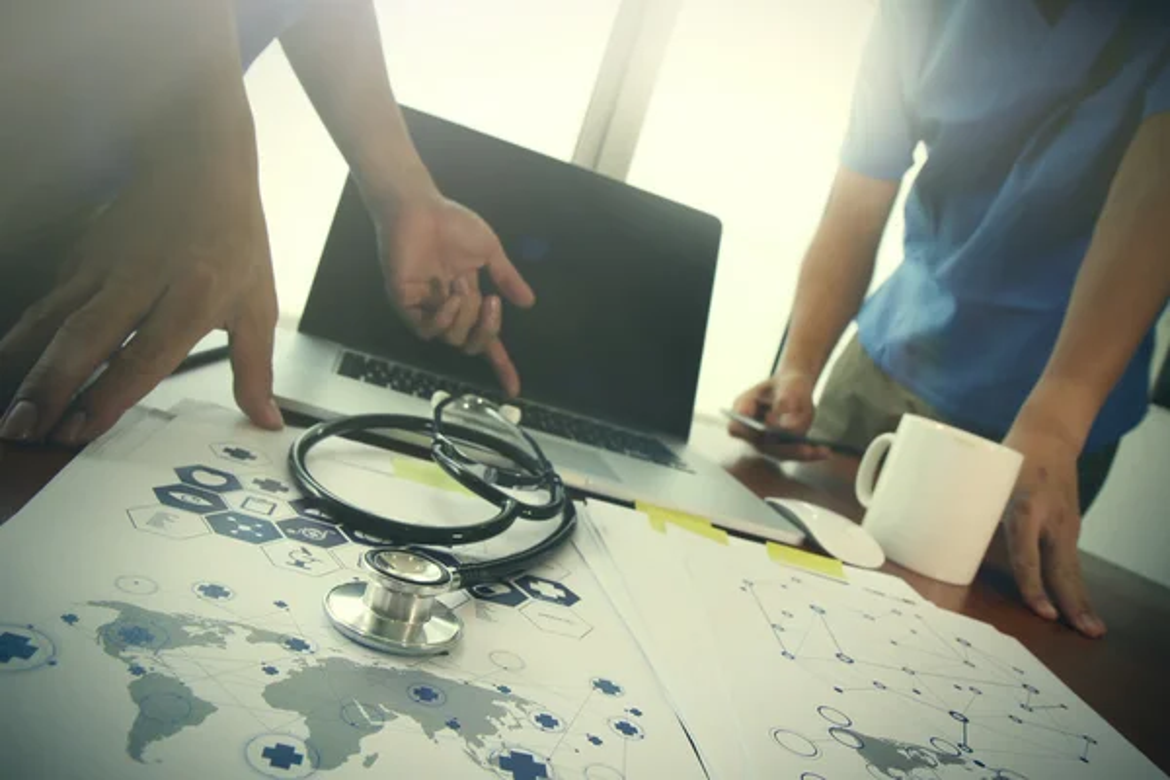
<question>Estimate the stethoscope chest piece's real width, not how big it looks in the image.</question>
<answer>Side to side, the width of the stethoscope chest piece is about 43mm.</answer>
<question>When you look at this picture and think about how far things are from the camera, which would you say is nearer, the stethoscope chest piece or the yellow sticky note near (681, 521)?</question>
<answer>Between the stethoscope chest piece and the yellow sticky note near (681, 521), the lens is nearest to the stethoscope chest piece.</answer>
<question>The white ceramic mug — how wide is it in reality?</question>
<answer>Side to side, the width of the white ceramic mug is about 93mm.</answer>
